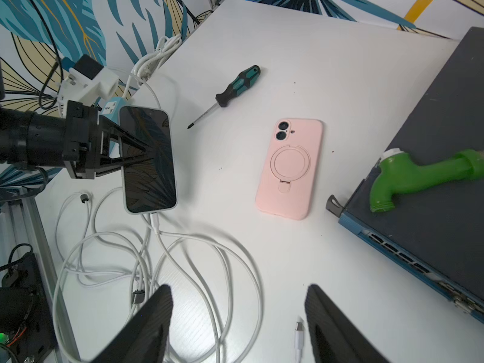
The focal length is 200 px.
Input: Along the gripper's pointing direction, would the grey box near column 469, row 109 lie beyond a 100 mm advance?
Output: yes
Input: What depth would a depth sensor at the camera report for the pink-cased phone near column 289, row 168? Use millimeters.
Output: 305
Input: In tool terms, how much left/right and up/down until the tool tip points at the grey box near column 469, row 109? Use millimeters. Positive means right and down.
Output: 254, -51
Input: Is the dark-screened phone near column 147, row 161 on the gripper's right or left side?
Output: left
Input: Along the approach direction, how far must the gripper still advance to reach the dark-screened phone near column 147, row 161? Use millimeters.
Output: 228
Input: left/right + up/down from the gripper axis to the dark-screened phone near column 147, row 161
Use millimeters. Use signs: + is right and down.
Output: -141, 29
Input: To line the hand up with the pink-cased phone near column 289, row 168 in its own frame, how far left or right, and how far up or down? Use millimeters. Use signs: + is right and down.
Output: 76, 36
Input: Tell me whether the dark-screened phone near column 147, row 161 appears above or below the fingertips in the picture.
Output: above
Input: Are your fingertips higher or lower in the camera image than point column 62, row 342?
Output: higher
